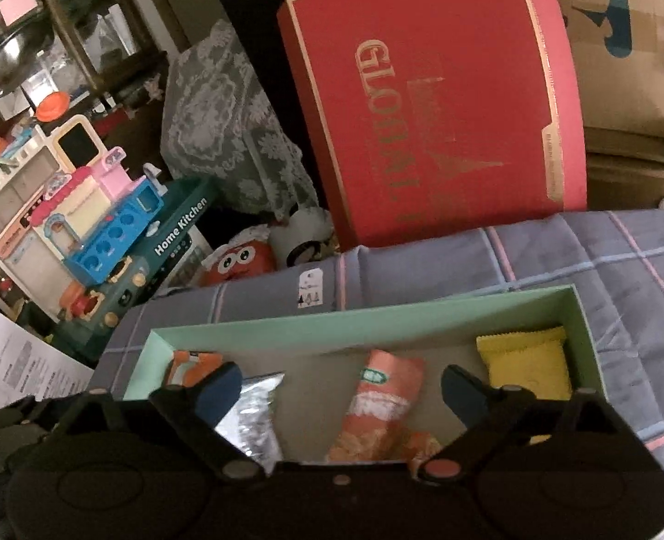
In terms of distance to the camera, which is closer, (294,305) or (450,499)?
(450,499)

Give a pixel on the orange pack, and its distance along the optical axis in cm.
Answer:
[190, 366], 31.1 cm

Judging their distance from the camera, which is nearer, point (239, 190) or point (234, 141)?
point (234, 141)

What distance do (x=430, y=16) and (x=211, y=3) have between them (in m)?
0.88

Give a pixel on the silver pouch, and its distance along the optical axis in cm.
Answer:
[253,418], 24.1 cm

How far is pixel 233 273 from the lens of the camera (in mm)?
666

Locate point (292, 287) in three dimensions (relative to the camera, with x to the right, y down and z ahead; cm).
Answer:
(-4.2, 1.8, 36.8)

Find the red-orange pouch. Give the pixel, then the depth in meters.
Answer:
(384, 410), 0.225 meters

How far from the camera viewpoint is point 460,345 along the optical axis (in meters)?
0.25

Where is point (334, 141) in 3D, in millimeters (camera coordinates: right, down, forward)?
(3, -157, 400)

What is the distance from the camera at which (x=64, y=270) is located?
0.70 metres

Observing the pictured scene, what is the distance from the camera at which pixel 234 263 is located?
26.83 inches

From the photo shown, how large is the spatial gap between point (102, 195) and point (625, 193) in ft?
3.50

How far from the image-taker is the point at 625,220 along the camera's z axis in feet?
0.89

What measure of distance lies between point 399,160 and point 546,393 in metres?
0.30

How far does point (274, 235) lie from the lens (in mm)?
759

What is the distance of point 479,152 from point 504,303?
0.688 ft

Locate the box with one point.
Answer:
(373, 322)

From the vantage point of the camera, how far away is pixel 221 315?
381 millimetres

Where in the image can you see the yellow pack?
(527, 363)

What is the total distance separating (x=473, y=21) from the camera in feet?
0.89

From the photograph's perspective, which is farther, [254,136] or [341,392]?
[254,136]
